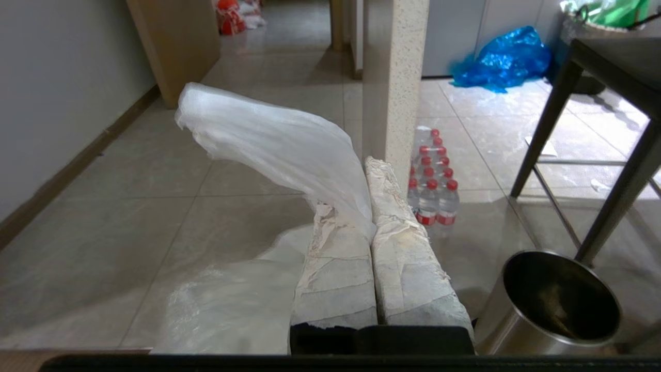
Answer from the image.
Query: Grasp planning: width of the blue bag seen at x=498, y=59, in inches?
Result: about 12.5 in
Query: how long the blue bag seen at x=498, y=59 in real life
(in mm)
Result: about 631 mm
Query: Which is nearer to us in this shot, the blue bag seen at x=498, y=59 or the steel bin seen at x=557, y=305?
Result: the steel bin
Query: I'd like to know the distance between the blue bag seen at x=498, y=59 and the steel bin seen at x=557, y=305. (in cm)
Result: about 178.7 cm
